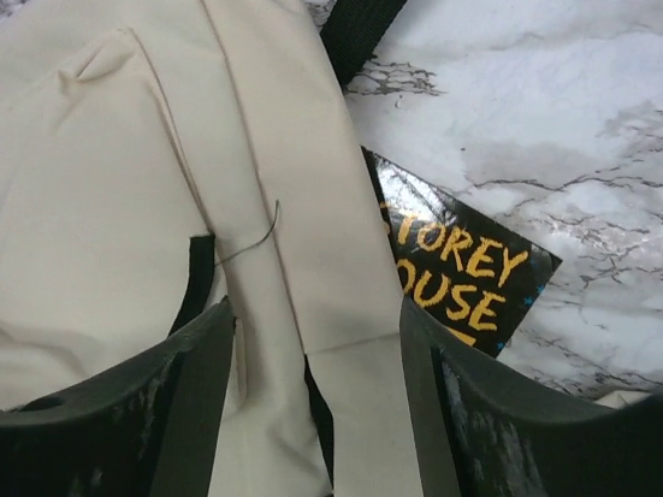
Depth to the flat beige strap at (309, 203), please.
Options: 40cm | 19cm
19cm
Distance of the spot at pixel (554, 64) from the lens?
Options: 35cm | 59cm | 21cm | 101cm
21cm
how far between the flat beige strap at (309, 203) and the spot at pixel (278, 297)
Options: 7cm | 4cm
4cm
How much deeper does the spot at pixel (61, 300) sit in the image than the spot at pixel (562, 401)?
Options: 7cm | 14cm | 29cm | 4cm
14cm
